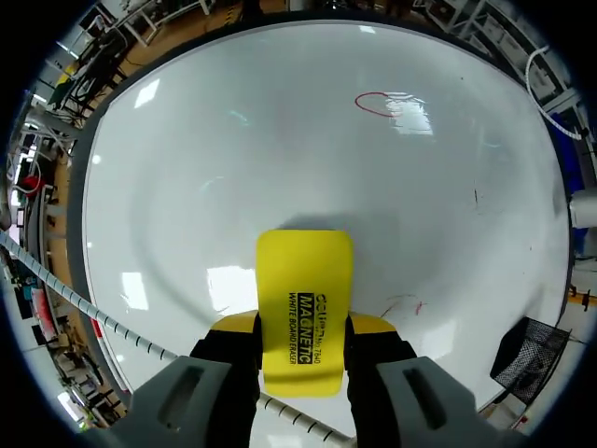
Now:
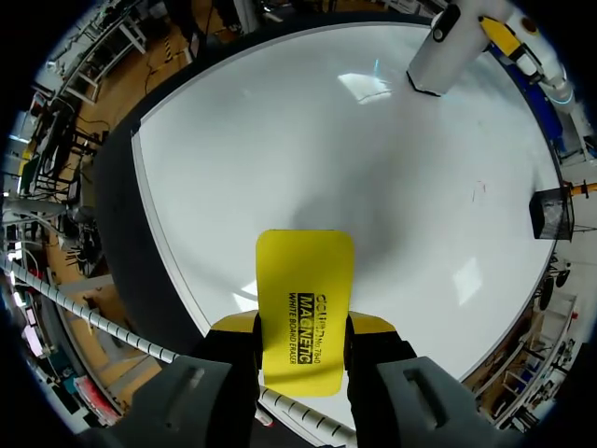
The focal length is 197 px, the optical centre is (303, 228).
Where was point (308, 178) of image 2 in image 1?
[149, 213]
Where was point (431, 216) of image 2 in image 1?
hidden
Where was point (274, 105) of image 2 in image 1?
[165, 121]
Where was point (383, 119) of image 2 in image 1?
[258, 154]
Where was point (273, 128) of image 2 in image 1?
[151, 149]
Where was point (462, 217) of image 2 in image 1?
hidden
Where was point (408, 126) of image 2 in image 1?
[294, 172]
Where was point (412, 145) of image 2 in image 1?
[283, 205]
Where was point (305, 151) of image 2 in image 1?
[158, 183]
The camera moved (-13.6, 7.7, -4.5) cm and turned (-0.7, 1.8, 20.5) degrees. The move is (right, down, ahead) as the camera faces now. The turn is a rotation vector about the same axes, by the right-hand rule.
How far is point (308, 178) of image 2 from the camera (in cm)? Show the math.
In image 1: (149, 213)
Lens distortion: too large to triangulate
Estimated depth ≈ 17.1 cm
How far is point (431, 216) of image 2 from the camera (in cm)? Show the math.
In image 1: hidden, so can't triangulate
Estimated depth ≈ 16.9 cm
